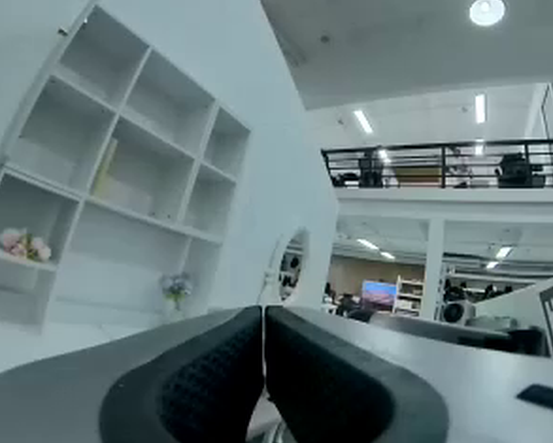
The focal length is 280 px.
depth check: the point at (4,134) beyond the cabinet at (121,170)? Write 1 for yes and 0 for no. 0
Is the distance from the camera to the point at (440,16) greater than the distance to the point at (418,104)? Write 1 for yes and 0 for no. 0
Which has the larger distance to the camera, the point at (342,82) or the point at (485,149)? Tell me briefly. Probably the point at (342,82).
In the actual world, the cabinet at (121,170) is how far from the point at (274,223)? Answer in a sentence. The distance is about 1.23 metres.
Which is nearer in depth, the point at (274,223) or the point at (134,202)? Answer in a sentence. The point at (134,202) is closer to the camera.
